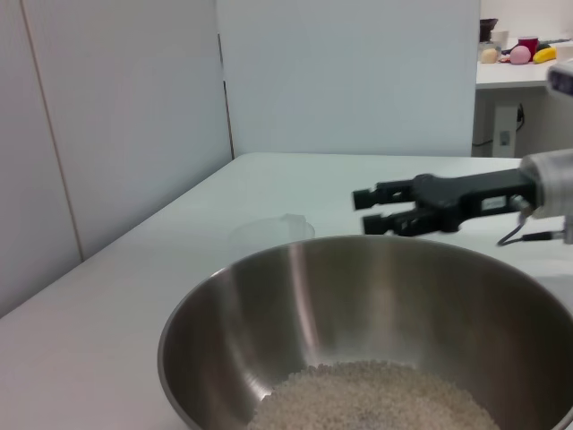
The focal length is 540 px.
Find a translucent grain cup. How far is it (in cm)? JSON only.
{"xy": [269, 235], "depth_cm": 60.2}
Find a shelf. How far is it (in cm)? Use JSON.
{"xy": [525, 69], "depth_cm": 171.5}
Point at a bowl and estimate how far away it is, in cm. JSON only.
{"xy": [359, 287], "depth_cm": 40.4}
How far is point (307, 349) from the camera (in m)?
0.396
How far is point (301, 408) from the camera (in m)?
0.359
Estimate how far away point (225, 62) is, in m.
0.895
